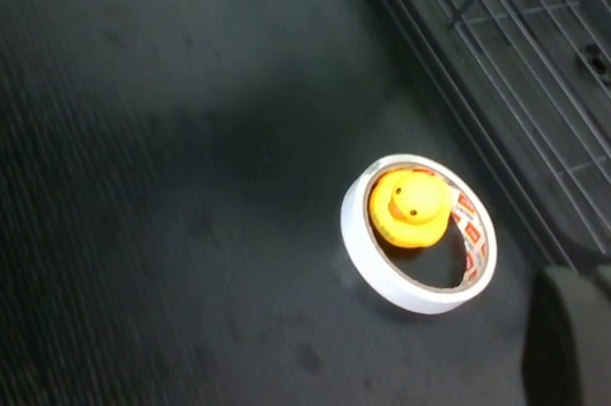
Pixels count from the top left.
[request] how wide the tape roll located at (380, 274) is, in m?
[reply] 0.092 m.
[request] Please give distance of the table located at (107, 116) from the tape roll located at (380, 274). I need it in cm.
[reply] 17.4 cm.
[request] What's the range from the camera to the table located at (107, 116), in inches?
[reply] 16.6 in.
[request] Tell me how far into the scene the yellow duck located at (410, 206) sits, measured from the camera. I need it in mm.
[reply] 434 mm.
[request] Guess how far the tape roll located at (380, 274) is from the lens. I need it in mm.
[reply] 429 mm.
